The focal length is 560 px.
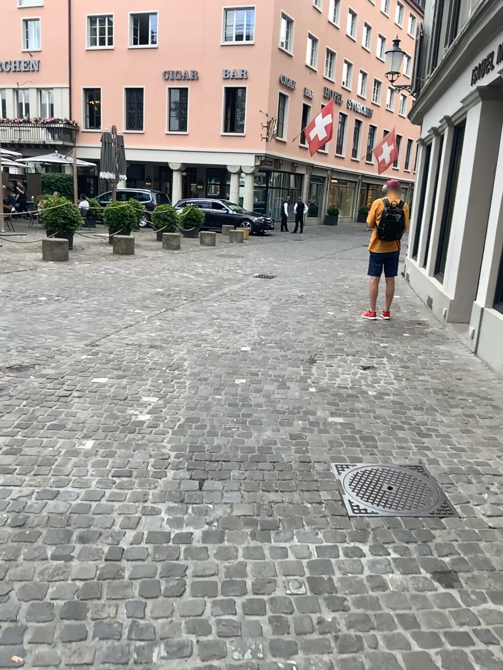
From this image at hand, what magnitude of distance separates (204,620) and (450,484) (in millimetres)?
1554

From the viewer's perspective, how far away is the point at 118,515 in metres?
2.48

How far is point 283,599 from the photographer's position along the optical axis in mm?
1979

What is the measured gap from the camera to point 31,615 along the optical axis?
1.87m

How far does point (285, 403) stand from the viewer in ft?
12.8

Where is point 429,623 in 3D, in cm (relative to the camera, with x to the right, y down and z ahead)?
(61, 100, 189)

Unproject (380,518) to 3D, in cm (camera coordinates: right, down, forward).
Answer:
(59, 87, 253)

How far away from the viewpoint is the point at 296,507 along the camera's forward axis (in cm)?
260

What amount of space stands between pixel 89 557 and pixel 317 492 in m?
1.11

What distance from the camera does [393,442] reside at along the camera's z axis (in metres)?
3.34

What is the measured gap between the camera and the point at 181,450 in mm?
3137

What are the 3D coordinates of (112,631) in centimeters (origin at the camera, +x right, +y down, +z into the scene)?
(-45, 98, 180)

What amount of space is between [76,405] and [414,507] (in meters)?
2.22

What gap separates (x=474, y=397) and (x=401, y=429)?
95cm

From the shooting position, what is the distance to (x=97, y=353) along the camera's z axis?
4.72m

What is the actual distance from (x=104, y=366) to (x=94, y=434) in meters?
1.22

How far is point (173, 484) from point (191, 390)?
1.37 m

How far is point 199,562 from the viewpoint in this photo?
218 cm
